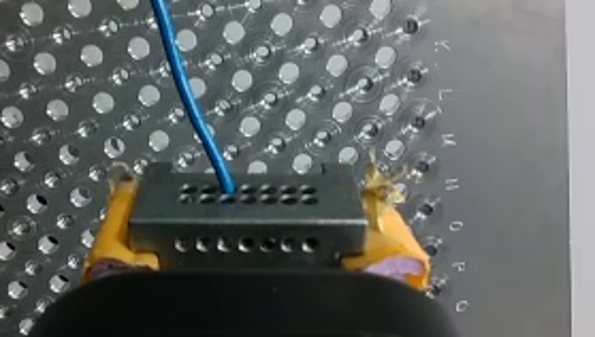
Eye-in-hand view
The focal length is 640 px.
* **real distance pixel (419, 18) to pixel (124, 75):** 12.6 cm
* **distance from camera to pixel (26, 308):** 29.9 cm
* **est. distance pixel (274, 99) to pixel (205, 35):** 4.0 cm
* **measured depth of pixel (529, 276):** 30.9 cm
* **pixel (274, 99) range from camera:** 27.7 cm
